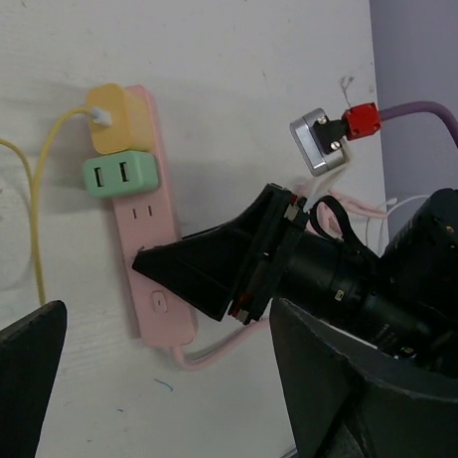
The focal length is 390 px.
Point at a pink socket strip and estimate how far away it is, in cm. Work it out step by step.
Position in the image: (145, 216)
Edges: (117, 223), (175, 213)
Size in the image = √((175 − 117)² + (223 − 213)²) = 59 px
Real size ≈ 4.6 cm
Distance from the camera = focal length × real size / size in the image = 390 × 4.6 / 59 = 30.4 cm
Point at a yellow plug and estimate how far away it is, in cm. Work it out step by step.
Position in the image: (129, 133)
Edges: (116, 85), (123, 150)
Size in the image = √((123 − 116)² + (150 − 85)²) = 65 px
Real size ≈ 4.0 cm
Distance from the camera = focal length × real size / size in the image = 390 × 4.0 / 65 = 24.0 cm
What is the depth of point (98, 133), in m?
0.249
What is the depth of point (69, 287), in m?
0.291
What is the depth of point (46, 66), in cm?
28.4
